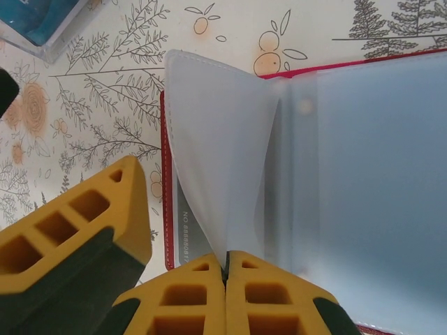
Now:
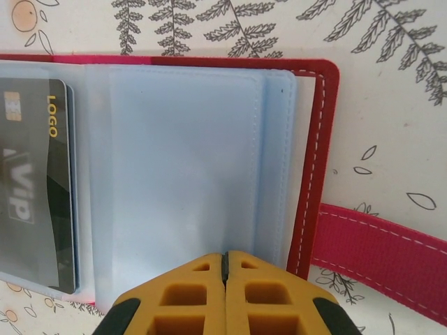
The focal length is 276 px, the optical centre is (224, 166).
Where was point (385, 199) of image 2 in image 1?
out of view
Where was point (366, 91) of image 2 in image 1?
out of view
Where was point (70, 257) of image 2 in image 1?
hidden
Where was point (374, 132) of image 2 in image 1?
out of view
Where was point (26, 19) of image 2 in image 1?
[269, 67]
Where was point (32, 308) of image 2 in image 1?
hidden
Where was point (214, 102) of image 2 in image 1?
out of view
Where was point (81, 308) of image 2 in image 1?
hidden
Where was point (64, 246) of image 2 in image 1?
hidden
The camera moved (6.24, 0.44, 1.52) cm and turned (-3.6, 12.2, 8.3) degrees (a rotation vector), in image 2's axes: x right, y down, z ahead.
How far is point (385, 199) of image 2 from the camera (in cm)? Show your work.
In image 1: out of view, so can't triangulate
Depth by eye ≈ 8.1 cm
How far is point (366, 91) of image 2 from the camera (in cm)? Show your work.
In image 1: out of view, so can't triangulate
Depth by eye ≈ 7.6 cm
